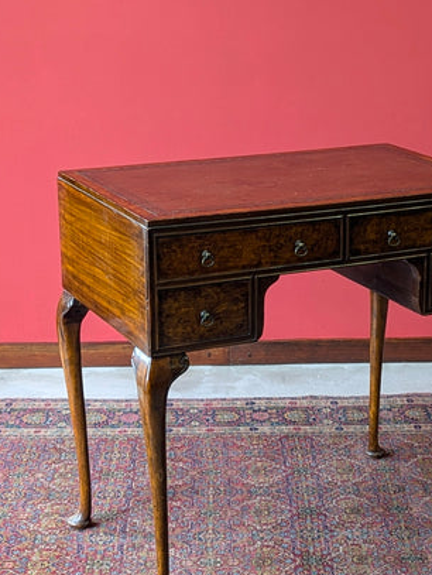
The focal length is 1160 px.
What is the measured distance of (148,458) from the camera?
2.49 metres

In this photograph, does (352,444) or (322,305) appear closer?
(352,444)

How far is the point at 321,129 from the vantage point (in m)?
4.02

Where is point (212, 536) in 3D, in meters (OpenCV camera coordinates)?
(-0.01, 0.63, 2.96)

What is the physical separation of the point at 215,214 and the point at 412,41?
185cm

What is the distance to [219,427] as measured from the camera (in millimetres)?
3601

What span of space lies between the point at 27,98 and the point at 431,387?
66.0 inches

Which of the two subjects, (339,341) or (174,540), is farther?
(339,341)

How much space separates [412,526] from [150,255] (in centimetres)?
114

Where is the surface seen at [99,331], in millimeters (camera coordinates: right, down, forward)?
(-414, 157, 4180)

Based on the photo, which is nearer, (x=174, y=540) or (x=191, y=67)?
(x=174, y=540)

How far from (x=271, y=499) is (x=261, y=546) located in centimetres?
25

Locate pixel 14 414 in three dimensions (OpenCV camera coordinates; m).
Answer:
(-0.63, 0.40, 3.71)

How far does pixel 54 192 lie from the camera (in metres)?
4.03

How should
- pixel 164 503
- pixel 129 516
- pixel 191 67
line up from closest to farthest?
pixel 164 503 → pixel 129 516 → pixel 191 67

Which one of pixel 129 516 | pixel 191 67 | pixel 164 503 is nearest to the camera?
pixel 164 503

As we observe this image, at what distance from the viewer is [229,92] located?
399 cm

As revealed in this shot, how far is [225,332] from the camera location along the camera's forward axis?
246 centimetres

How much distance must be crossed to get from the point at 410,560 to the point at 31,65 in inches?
83.0

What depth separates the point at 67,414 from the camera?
3720mm

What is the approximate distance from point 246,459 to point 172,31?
1.48m

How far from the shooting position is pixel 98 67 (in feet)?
13.0

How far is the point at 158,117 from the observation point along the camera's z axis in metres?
3.99
